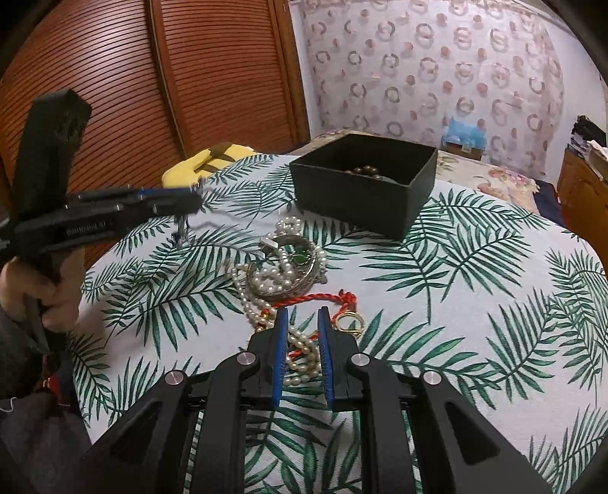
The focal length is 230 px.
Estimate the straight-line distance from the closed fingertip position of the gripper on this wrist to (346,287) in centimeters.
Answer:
5.8

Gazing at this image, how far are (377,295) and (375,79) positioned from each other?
2.122 m

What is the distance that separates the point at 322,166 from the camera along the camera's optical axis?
0.883 ft

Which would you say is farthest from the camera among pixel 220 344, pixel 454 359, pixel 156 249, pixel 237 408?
pixel 156 249

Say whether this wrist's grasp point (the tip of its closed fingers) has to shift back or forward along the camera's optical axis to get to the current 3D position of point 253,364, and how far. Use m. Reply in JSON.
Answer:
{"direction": "back", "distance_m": 0.056}

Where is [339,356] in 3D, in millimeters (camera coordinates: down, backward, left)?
(38, -83, -14)

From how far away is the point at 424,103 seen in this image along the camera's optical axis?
1.430 metres

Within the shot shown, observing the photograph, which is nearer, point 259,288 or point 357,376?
point 357,376

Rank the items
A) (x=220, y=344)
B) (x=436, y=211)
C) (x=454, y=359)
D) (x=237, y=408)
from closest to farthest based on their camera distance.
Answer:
(x=237, y=408) < (x=454, y=359) < (x=220, y=344) < (x=436, y=211)

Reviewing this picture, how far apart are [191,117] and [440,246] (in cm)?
97.3

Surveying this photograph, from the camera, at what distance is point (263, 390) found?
6.6 centimetres

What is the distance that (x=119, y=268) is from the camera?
0.817 ft

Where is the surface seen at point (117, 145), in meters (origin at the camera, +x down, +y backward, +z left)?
(-0.396, -0.566, 0.661)

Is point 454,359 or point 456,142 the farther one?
point 456,142

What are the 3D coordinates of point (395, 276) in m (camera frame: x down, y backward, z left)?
(0.015, -0.175, -0.073)

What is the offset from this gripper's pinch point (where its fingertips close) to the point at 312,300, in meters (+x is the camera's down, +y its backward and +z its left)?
(-0.004, -0.043, -0.006)

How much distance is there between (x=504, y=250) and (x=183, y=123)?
1.015 meters

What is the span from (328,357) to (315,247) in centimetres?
11.6

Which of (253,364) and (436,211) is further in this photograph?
(436,211)

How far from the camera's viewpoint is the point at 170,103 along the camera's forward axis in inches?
25.41

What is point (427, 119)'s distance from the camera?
1512 mm

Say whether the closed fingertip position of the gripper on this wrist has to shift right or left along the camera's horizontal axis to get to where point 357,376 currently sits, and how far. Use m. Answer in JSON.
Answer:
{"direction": "right", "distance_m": 0.018}

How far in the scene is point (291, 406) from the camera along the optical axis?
117mm

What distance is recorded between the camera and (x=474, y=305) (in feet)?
0.454

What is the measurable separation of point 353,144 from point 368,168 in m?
0.047

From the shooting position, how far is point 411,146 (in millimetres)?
241

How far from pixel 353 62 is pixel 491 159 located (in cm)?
143.0
